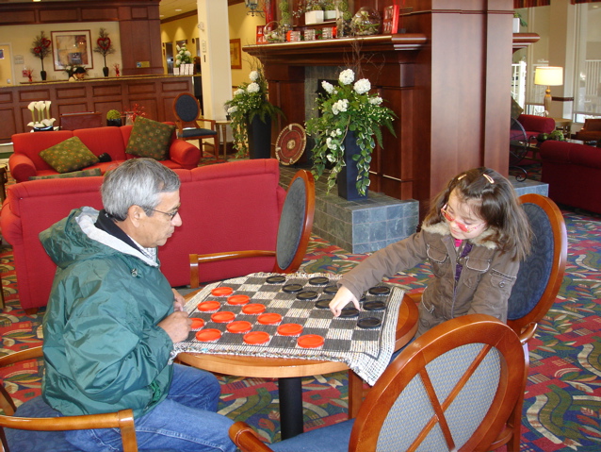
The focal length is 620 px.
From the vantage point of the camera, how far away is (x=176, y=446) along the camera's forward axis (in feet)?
5.77

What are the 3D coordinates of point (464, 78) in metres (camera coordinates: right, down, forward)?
(1.37, -1.22, 5.16)

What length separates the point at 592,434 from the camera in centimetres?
254

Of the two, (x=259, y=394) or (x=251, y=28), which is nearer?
(x=259, y=394)

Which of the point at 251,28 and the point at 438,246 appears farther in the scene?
the point at 251,28

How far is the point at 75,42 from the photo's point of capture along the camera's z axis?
14555 millimetres

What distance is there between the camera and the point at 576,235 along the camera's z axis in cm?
536

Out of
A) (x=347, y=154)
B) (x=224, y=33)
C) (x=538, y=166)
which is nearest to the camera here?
(x=347, y=154)

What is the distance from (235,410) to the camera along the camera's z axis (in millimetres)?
2854

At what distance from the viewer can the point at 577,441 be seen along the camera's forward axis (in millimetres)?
2500

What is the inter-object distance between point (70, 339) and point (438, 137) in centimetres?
409

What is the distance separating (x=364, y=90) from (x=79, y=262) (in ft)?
12.3

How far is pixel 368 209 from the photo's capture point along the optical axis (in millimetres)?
5121

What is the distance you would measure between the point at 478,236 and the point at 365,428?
1.15m

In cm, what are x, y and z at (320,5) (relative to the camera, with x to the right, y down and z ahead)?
(21, -231, 648)

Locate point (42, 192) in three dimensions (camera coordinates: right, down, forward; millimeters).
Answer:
(-1592, -204, 3828)

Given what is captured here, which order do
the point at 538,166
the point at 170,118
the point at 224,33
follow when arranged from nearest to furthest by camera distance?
the point at 538,166 → the point at 224,33 → the point at 170,118

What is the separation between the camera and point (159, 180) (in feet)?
6.15

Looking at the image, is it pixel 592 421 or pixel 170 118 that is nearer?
pixel 592 421

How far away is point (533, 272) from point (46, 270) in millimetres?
3012

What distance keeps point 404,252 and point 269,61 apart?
575cm

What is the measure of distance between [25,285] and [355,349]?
9.46 ft

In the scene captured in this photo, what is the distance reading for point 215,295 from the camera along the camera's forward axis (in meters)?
2.23
